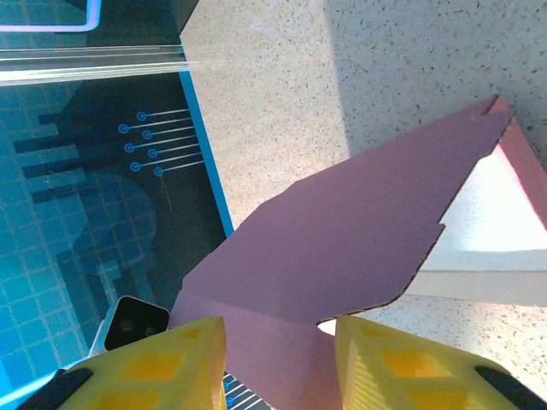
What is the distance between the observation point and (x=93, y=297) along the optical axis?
584mm

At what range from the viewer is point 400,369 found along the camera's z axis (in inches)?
2.86

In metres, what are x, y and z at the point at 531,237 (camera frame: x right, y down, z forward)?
(0.174, 0.020, 0.225)

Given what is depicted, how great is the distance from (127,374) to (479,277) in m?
0.275

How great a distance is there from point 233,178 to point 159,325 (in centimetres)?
36.5

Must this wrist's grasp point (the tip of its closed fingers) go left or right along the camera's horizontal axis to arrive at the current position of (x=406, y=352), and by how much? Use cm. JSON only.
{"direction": "right", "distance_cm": 2.7}

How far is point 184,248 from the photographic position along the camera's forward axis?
26.41 inches

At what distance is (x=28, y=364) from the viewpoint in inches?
20.99

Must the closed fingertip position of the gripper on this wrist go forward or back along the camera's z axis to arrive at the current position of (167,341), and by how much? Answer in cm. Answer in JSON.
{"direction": "back", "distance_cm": 1.8}

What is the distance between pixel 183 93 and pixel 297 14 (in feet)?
1.300

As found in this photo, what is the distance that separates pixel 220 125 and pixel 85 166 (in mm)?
252

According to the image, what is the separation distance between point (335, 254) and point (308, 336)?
0.047m

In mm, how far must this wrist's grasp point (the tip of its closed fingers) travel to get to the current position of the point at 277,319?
38

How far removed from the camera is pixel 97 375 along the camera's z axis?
0.062 m

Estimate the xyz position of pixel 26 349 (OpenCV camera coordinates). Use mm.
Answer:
(-399, 228, 533)

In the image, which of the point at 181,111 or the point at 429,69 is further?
the point at 181,111

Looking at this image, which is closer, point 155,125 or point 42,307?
point 42,307

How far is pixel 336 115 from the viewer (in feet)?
1.125

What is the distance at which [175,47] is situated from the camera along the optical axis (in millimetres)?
639

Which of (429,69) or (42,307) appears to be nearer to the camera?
(429,69)

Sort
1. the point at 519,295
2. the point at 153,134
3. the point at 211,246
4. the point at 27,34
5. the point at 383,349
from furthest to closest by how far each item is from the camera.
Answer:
1. the point at 211,246
2. the point at 153,134
3. the point at 27,34
4. the point at 519,295
5. the point at 383,349

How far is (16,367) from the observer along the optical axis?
52.6 centimetres

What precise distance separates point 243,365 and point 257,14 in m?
0.405

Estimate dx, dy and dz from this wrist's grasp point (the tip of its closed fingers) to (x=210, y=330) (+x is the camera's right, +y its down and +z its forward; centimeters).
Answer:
(-1.7, -0.5, -1.3)

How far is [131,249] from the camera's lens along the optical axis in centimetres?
61.9

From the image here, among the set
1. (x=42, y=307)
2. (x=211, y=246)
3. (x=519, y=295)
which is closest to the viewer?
(x=519, y=295)

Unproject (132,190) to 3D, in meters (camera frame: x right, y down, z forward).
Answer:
(-0.266, -0.033, 0.625)
